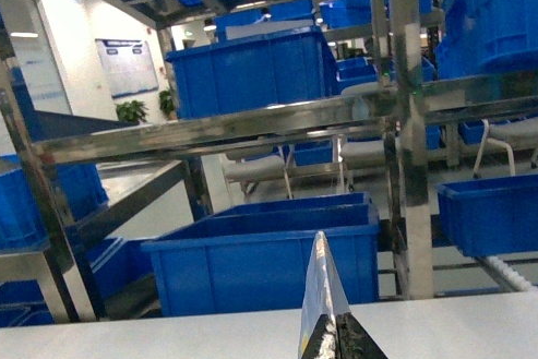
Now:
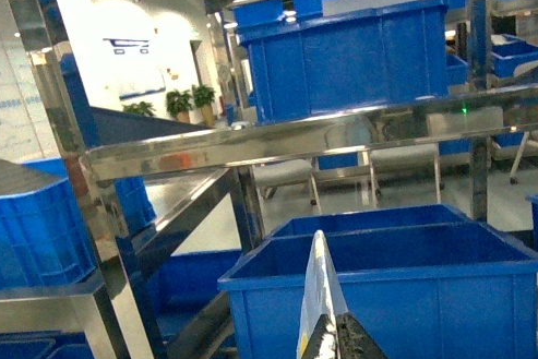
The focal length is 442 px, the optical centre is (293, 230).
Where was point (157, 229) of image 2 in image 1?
[107, 209]
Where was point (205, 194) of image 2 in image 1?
[154, 182]
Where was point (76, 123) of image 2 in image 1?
[23, 123]
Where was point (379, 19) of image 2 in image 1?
[268, 42]
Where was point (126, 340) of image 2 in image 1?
[68, 288]
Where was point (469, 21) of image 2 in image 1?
[370, 37]
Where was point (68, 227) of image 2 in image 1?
[27, 203]
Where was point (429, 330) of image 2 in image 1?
[295, 279]
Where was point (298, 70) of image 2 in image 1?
[209, 81]
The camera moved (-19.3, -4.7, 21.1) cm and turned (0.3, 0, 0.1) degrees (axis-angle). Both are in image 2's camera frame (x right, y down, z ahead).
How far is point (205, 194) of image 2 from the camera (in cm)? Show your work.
Match in image 1: (154, 182)
Lens distortion: small
With the camera's turn undone = (154, 182) rotated by (-0.3, 0, -0.1) degrees = (154, 185)
Shift in x = 154 − 205 = -51 px
Pixels from centre = 154 − 293 = -139 px
Depth = (focal length × move right − pixels from centre × move ahead) ÷ shift = (442 × (-19.3) − (-139) × 21.1) ÷ (-51) = (-8530.6 − (-2932.9)) ÷ (-51) = -5597.7 ÷ (-51) = 109.8 cm
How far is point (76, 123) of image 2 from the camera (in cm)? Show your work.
Match in image 1: (23, 123)
Lens distortion: small
With the camera's turn undone = (23, 123) rotated by (-0.3, 0, -0.1) degrees = (23, 126)
Shift in x = 23 − 76 = -53 px
Pixels from centre = 23 − 293 = -270 px
Depth = (focal length × move right − pixels from centre × move ahead) ÷ shift = (442 × (-19.3) − (-270) × 21.1) ÷ (-53) = (-8530.6 − (-5697)) ÷ (-53) = -2833.6 ÷ (-53) = 53.5 cm
